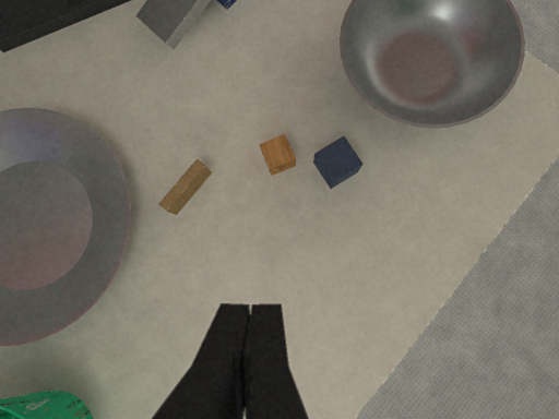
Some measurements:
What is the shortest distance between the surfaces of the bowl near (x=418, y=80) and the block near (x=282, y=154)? 7.0 cm.
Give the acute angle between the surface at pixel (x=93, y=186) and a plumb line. 69 deg.
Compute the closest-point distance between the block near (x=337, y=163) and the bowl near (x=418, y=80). 3.2 cm.
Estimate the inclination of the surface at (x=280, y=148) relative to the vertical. 90 deg.
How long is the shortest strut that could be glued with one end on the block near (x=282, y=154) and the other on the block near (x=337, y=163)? 1.7 cm.
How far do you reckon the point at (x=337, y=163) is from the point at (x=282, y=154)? 4.9 cm.
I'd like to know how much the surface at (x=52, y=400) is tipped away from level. 78 deg.
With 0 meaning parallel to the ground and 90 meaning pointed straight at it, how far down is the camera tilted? 81 deg.
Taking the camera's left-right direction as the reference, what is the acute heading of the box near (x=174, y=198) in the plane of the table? 51 deg.
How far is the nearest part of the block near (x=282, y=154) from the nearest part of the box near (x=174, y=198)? 5.1 cm.
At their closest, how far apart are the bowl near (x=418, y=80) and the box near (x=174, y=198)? 14.4 cm.
